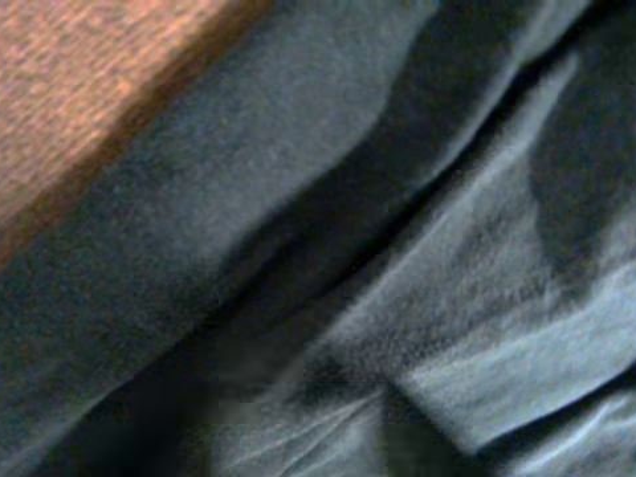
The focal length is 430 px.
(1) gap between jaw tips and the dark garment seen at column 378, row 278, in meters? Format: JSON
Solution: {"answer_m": 0.032}
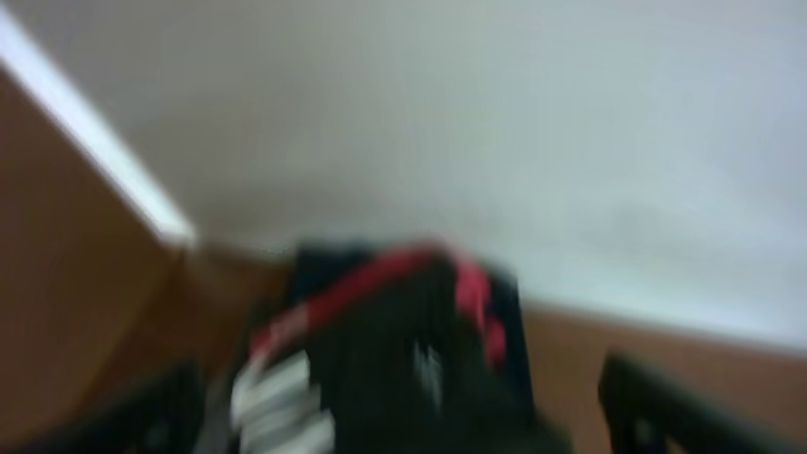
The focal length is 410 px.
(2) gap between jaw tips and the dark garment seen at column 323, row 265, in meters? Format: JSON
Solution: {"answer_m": 0.373}
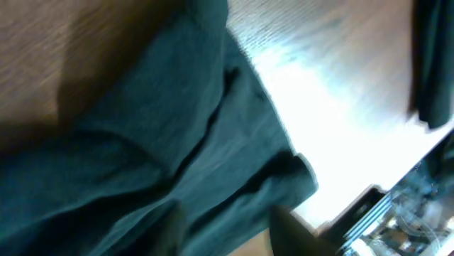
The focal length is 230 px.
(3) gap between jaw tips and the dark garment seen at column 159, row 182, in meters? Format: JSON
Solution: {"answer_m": 0.074}
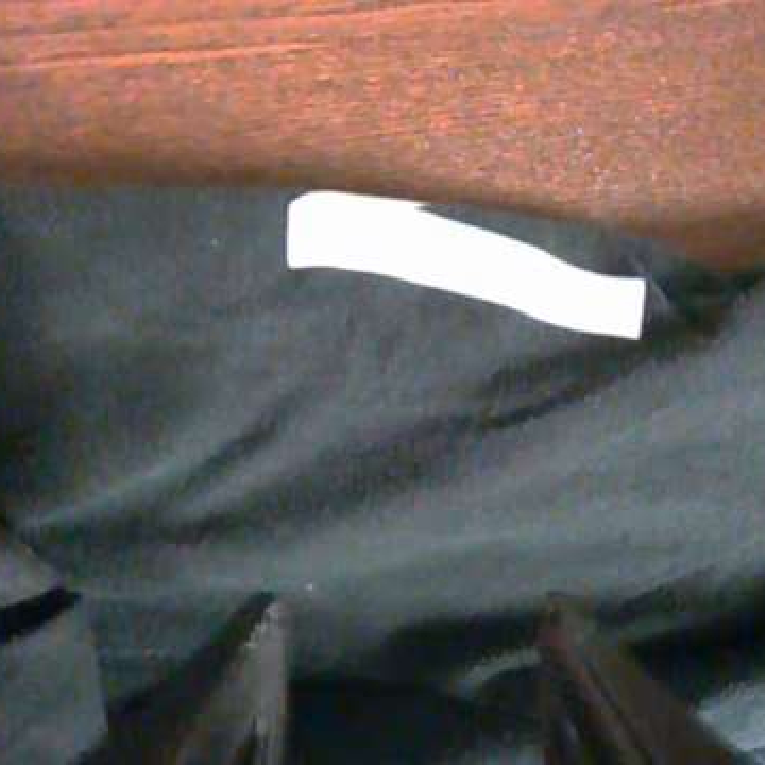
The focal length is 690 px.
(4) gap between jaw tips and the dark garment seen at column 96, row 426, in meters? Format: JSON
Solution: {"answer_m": 0.089}
